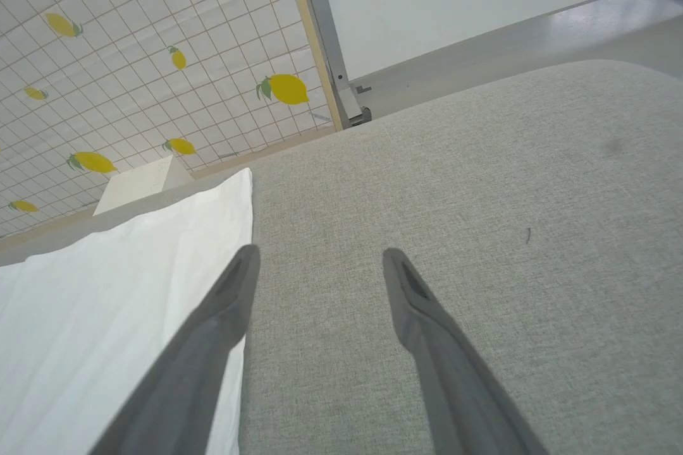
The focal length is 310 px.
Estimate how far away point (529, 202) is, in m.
0.21
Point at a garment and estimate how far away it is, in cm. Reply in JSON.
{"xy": [94, 303], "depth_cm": 27.0}
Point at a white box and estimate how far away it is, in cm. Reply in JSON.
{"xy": [139, 183], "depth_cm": 81.0}
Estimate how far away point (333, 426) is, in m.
0.16
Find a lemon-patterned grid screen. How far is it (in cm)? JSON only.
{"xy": [94, 76], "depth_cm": 66.6}
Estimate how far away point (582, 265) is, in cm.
17.3
